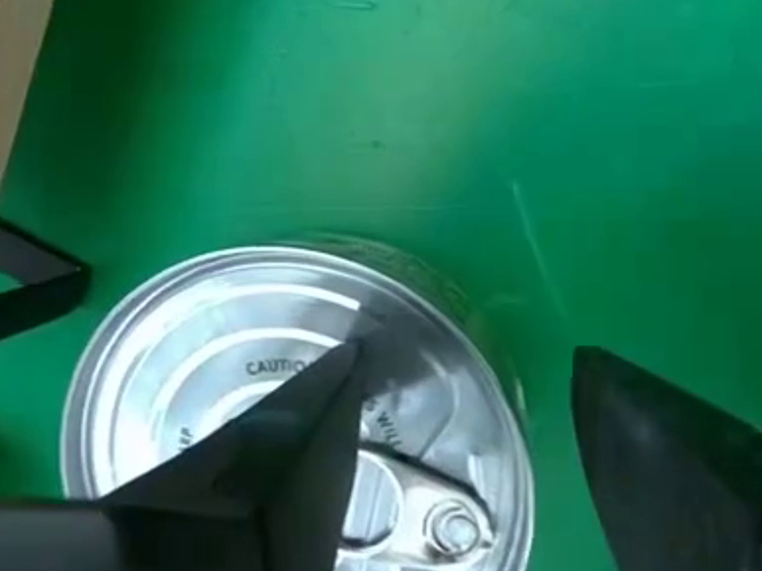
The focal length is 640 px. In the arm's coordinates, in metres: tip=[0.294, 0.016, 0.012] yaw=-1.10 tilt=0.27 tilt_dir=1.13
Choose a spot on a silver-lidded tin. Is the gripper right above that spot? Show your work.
Silver-lidded tin: at (210, 374)
Where the gripper would land: (447, 376)
Offset right in the image ~ -0.040 m
Offset up in the image ~ 0.000 m
Image right, in the arm's axes = (cos(yaw), sin(yaw)) = (cos(-1.10), sin(-1.10)) = (0.454, -0.891)
Image up, in the arm's axes = (-sin(yaw), cos(yaw)) = (0.891, 0.454)
Move = offset right * image right + offset up * image up = -0.040 * (0.454, -0.891) + 0.000 * (0.891, 0.454) = (-0.018, 0.036) m
Target = tip + move = (0.294, 0.016) + (-0.018, 0.036) = (0.276, 0.052) m
Distance to move = sqrt((-0.018)**2 + 0.036**2) = 0.040 m
Lined up (within 0.02 m)? 0.040 >= 0.02, so no
